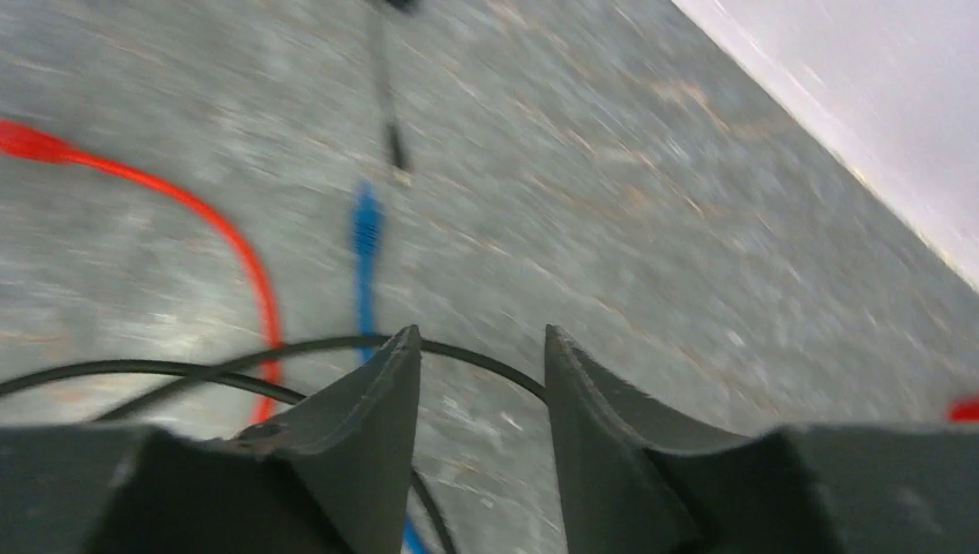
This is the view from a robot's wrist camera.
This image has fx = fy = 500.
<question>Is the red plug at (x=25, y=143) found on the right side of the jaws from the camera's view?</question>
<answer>No.</answer>
